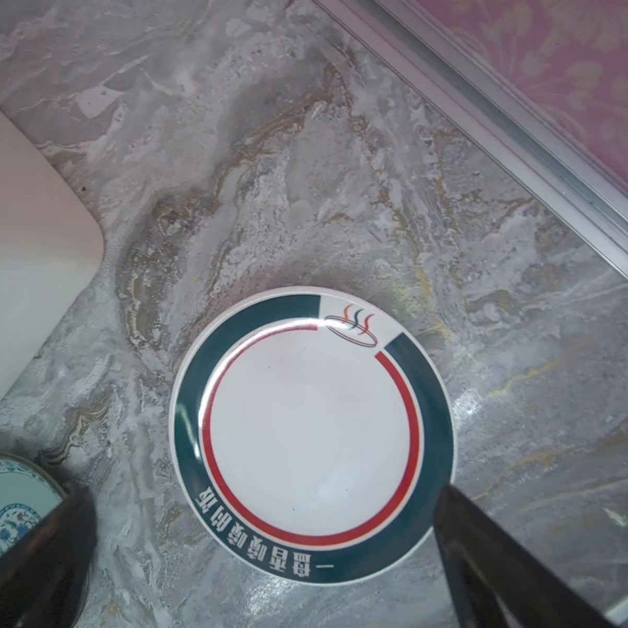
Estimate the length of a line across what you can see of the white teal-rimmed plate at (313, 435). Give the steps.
Real size: about 18.2 cm
Opposite edges: (254, 567), (367, 303)
Size in pixels = sqrt((367 - 254)^2 + (567 - 303)^2) = 287 px
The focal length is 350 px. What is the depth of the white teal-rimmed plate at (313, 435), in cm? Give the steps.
Distance = focal length * real size / size in pixels = 350 * 18.2 / 287 = 22.2 cm
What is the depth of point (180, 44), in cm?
24.3
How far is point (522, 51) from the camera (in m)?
0.210
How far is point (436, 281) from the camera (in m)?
0.221
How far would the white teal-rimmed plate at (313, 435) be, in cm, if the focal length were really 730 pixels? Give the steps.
Distance = focal length * real size / size in pixels = 730 * 18.2 / 287 = 46.3 cm
